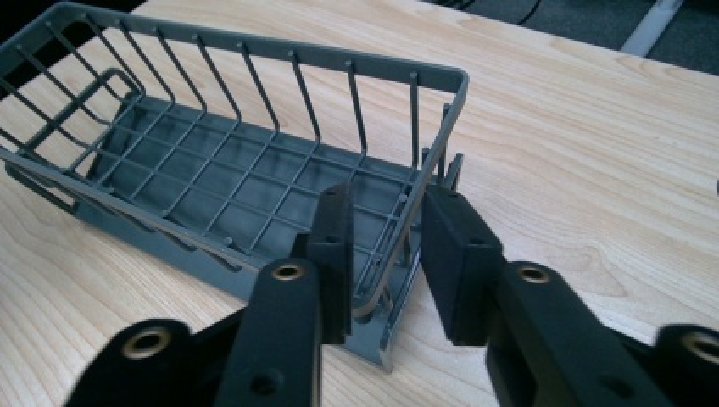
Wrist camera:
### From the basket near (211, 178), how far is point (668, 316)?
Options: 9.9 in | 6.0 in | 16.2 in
9.9 in

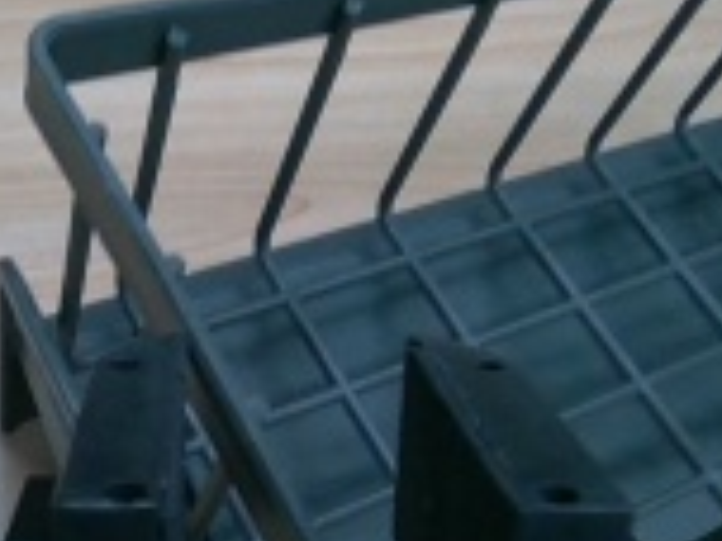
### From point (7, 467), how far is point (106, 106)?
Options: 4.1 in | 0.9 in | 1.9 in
4.1 in

